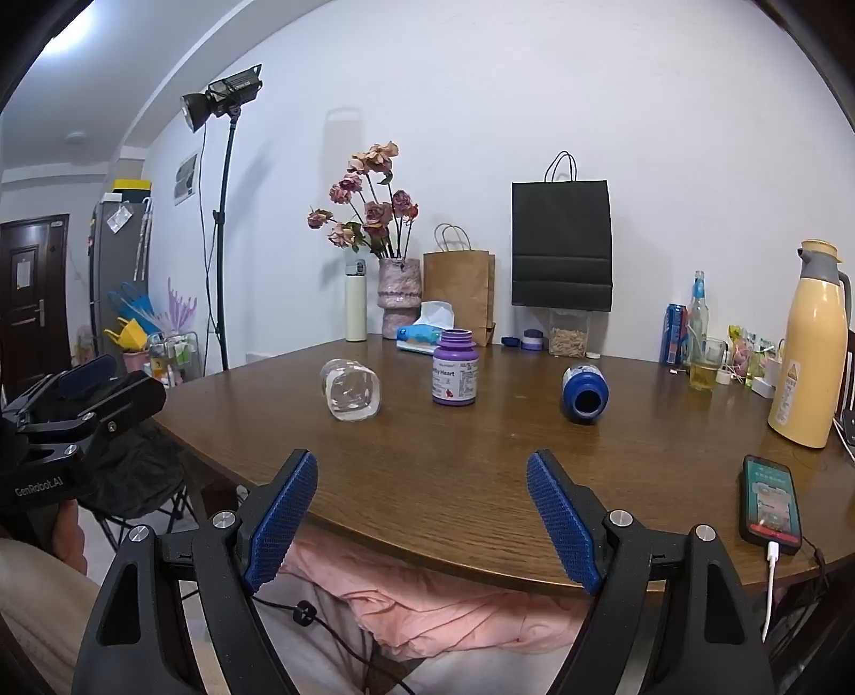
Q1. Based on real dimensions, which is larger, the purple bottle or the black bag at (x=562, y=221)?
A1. the black bag

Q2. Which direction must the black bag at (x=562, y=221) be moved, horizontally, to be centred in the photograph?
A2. left

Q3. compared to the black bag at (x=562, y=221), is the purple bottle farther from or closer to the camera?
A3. closer

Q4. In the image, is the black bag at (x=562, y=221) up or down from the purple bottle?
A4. up

